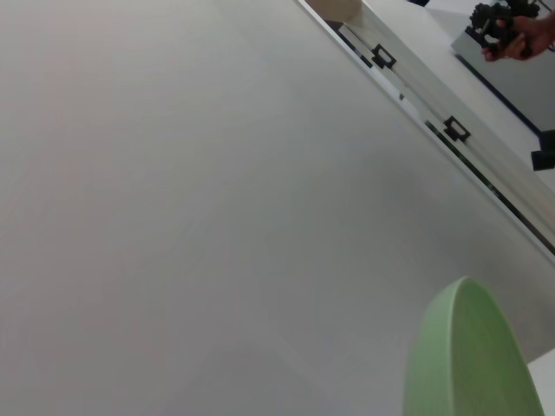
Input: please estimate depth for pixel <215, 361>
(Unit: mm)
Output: 573mm
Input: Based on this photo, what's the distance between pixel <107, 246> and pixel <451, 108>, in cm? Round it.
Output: 215cm
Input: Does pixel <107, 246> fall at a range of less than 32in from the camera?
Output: yes
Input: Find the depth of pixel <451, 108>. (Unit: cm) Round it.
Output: 243cm
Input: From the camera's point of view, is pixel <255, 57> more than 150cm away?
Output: no
